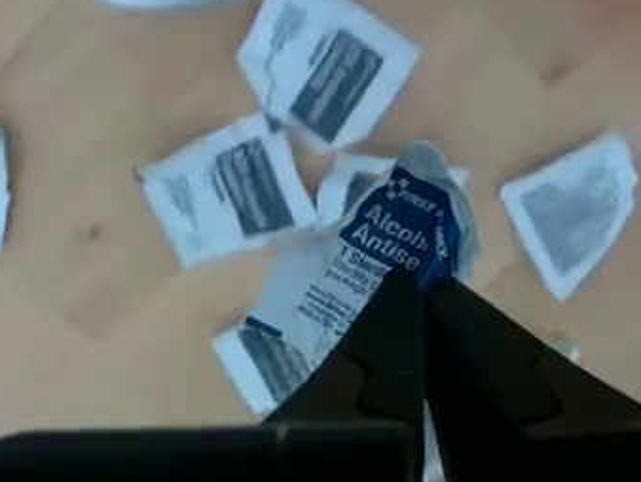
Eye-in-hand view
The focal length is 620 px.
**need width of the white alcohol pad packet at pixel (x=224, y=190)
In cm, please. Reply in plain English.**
Width-wise, the white alcohol pad packet at pixel (x=224, y=190) comes in at 5.3 centimetres.

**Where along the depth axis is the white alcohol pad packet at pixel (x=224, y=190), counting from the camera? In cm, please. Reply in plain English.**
Relative to the camera, the white alcohol pad packet at pixel (x=224, y=190) sits at a depth of 22.2 centimetres.

